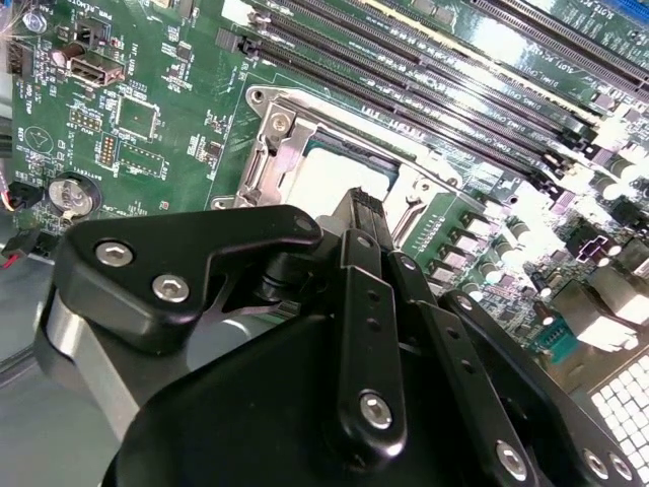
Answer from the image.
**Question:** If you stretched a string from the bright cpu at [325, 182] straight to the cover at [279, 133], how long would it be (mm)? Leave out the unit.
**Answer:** 29

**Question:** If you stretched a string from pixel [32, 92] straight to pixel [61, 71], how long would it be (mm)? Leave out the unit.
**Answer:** 18

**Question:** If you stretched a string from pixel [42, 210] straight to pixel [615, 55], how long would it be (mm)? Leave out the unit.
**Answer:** 261

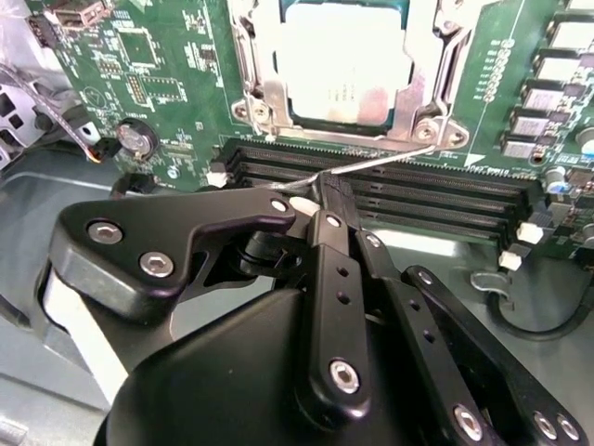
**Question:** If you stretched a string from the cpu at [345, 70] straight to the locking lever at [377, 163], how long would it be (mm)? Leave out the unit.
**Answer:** 46

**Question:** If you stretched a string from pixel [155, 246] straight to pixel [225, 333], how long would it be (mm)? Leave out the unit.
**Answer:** 24

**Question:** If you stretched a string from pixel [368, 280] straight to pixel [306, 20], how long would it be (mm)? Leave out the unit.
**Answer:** 89

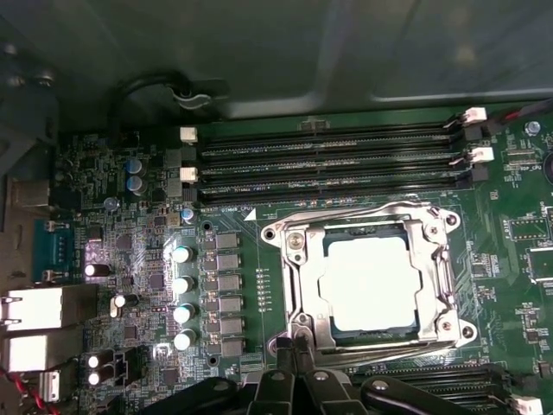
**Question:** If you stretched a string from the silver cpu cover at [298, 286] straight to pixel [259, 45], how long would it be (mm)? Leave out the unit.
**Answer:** 109

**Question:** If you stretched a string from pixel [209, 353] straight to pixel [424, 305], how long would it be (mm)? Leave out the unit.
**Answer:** 107

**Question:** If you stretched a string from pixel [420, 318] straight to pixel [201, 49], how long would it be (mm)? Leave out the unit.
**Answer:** 154

